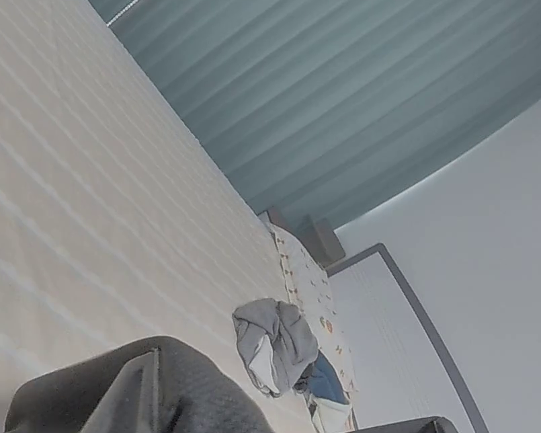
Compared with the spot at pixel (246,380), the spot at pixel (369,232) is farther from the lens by 1.34 m.
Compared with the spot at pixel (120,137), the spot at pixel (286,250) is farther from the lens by 0.89 m.
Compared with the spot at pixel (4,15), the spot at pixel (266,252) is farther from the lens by 0.96 m.
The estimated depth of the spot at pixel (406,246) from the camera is 1.84 m.
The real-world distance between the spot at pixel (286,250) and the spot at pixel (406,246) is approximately 0.68 m.
